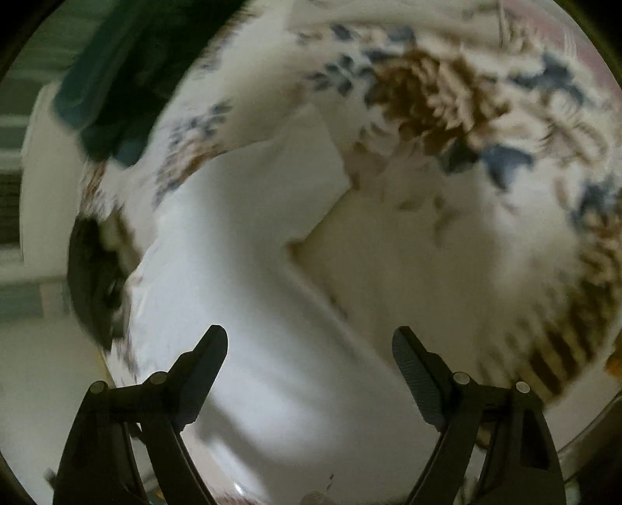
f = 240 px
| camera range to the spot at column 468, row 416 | 46 mm |
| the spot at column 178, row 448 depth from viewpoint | 39 mm |
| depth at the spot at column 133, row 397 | 50 mm |
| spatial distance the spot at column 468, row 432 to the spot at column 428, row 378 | 25 mm |
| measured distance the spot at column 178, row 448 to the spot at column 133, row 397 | 25 mm |
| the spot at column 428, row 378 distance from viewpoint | 65 mm |
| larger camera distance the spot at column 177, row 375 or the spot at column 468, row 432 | the spot at column 177, row 375 |
